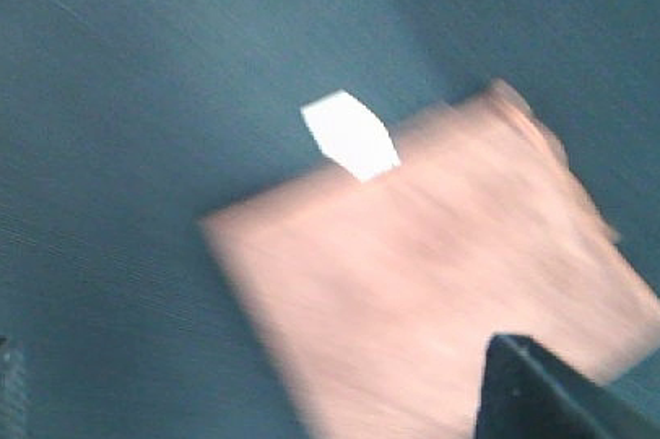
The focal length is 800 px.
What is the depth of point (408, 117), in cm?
45.5
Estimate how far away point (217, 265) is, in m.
0.42
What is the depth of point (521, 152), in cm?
45.3
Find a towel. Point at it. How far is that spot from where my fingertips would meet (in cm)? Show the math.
Where the fingertips would meet: pixel (253, 393), depth ≈ 12.1 cm
Towel: pixel (436, 290), depth ≈ 42.8 cm
Ahead = object depth − fingertip depth = 42.8 − 12.1 = 30.7 cm
Right of the fingertips ≈ 9.7 cm
Down from the fingertips ≈ 2.6 cm
Straight-line distance = √(ahead² + right² + down²) = √(30.7² + 9.7² + 2.6²) = 32.3 cm
